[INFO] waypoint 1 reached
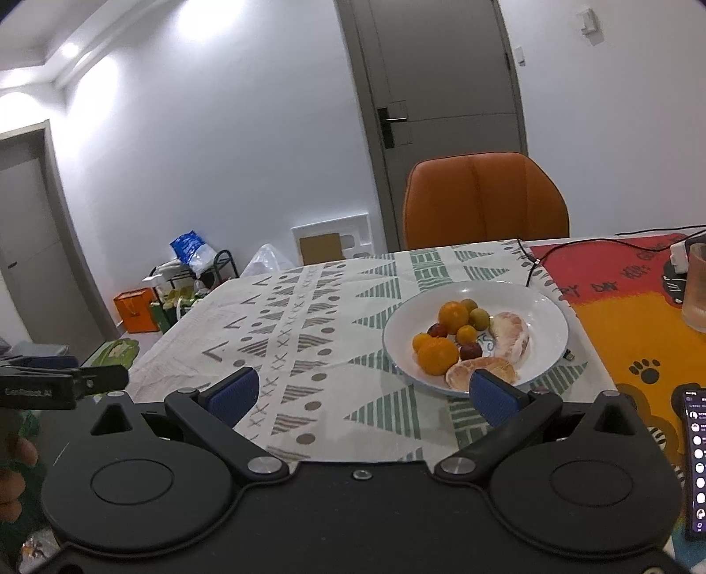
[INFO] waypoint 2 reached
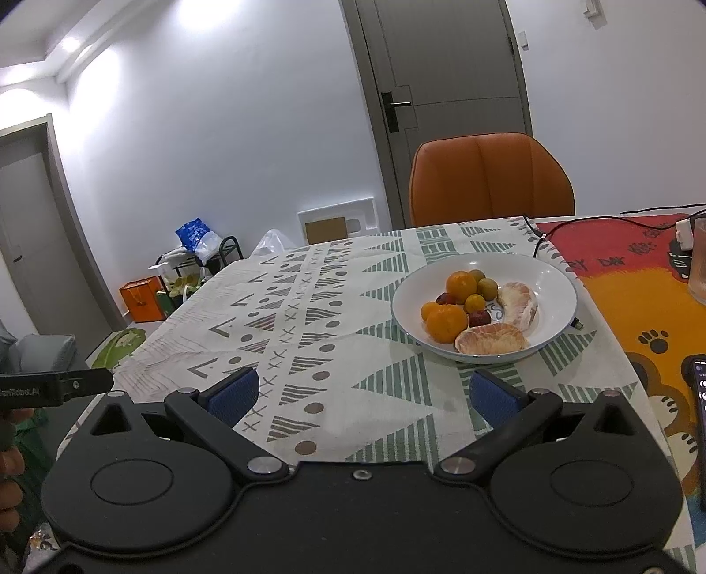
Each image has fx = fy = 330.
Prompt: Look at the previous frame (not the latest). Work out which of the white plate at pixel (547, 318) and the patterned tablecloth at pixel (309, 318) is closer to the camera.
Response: white plate

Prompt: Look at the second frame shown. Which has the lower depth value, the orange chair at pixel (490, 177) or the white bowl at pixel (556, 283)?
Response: white bowl

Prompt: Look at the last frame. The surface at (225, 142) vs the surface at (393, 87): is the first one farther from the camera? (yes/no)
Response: yes

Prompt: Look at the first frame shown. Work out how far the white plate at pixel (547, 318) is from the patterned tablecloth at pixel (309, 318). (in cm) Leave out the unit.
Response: 34

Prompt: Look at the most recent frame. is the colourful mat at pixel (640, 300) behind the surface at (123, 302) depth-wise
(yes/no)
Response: no

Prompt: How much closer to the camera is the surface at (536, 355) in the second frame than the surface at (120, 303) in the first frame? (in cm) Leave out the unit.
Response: 193

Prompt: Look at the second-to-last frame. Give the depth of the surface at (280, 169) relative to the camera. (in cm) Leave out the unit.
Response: 181

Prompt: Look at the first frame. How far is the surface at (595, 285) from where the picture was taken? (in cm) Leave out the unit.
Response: 43

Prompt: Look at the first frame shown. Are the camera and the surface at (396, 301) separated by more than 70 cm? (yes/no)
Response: no

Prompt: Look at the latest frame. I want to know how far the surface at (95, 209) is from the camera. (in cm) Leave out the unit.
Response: 207

